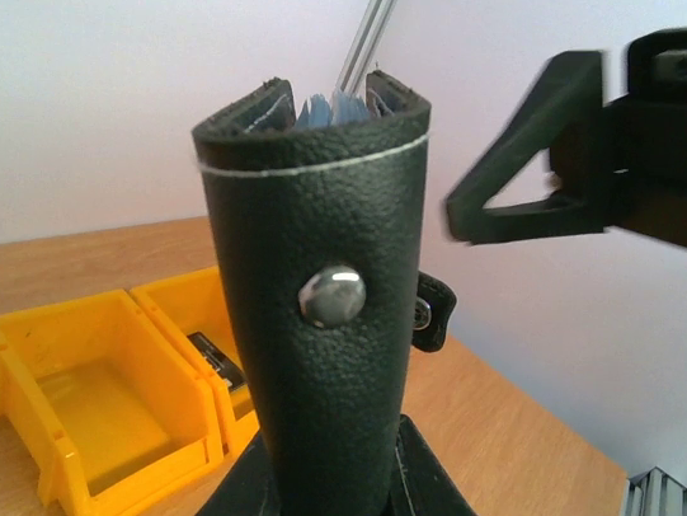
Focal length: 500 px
> Is the point at column 408, row 70 less than 170 cm from the camera? Return a boolean.
true
> Tell me the distance between the camera and the point at column 29, row 55. Use centimetres. Round it.
roughly 48 cm
> Find the depth of the point at column 57, row 342. Use centimetres. Round it.
roughly 43 cm
